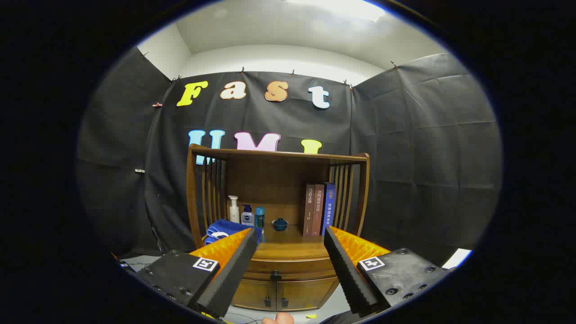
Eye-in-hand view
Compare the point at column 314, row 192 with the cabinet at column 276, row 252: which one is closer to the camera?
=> The cabinet at column 276, row 252.
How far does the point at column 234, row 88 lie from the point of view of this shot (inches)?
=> 41.4 inches.
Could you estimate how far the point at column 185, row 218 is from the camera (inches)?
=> 37.9 inches.
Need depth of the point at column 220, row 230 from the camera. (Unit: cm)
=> 42.6 centimetres.
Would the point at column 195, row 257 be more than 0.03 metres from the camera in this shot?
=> Yes.
